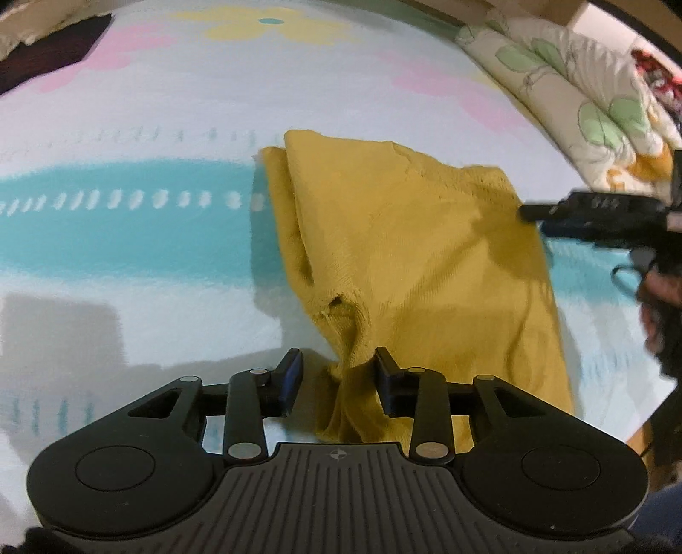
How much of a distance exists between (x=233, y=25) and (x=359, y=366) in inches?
20.34

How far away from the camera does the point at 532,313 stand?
21.3 cm

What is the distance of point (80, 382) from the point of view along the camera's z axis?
0.123 m

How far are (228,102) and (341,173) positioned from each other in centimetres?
15.2

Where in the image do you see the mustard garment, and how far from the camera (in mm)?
(409,256), 192 mm

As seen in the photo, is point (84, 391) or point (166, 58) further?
point (166, 58)

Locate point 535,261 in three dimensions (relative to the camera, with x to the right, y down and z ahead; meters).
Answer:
(0.165, -0.026, 0.236)

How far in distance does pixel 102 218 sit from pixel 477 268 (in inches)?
10.02

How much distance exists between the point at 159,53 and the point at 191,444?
0.431m

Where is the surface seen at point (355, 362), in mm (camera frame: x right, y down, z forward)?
(7, 34, 149)

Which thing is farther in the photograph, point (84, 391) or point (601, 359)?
point (601, 359)

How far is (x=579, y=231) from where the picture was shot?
181mm

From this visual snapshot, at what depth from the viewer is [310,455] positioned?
63 mm

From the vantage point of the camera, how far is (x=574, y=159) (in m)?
0.494

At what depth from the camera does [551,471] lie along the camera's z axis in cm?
4.8

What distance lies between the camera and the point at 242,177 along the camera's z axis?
0.706 ft

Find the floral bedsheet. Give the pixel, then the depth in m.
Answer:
[171, 128], 0.216 m

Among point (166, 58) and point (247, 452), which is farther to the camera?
point (166, 58)

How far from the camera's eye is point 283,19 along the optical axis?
0.406 m
